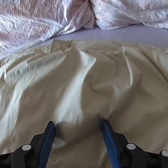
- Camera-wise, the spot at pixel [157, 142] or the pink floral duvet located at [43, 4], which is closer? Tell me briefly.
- The spot at pixel [157, 142] is nearer.
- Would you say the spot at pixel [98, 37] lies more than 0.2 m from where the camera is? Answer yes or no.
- Yes
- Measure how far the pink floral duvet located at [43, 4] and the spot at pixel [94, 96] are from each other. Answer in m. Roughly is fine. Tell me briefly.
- approx 0.25 m
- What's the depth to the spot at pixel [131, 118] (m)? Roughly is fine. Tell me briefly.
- Somewhere near 0.11 m.
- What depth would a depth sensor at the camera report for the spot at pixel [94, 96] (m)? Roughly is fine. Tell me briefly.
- About 0.11 m.
